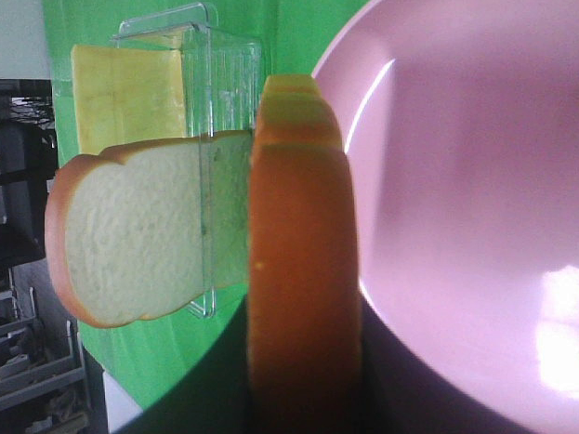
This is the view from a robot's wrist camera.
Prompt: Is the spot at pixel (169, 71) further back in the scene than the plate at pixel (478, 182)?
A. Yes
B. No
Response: A

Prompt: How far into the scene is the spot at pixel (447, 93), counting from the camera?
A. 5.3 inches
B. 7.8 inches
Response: B

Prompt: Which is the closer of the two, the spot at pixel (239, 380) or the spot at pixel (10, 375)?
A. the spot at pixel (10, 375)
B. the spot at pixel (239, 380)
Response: B

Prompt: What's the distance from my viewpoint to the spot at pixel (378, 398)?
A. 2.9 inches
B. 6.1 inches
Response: A

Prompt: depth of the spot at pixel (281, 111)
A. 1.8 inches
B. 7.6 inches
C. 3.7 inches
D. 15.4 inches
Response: C

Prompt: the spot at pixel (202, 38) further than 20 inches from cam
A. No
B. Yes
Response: A

